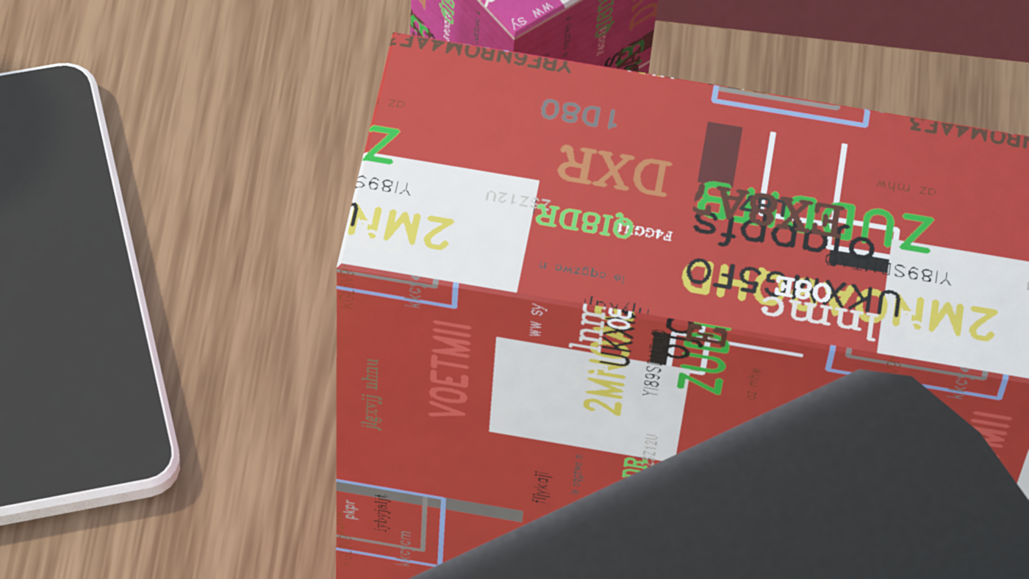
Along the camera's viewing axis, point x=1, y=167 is 972 mm out.
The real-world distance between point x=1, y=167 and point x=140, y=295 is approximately 60 mm.
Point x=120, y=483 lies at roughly 918 mm from the camera.
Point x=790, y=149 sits 735 mm from the camera.
